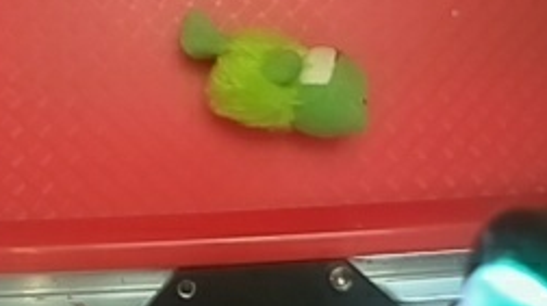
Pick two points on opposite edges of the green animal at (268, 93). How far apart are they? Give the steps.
True size: about 3.4 cm
Edges: (260, 126), (284, 36)
Size in pixels = sqrt((284 - 260)^2 + (126 - 36)^2) = 93 px
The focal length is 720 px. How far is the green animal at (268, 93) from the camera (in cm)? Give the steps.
Depth = focal length * true size / size in pixels = 720 * 3.4 / 93 = 26.3 cm
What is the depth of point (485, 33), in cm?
29.5
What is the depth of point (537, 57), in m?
0.294
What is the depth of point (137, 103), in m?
0.293
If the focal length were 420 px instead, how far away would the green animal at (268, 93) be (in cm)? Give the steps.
Depth = focal length * true size / size in pixels = 420 * 3.4 / 93 = 15.4 cm
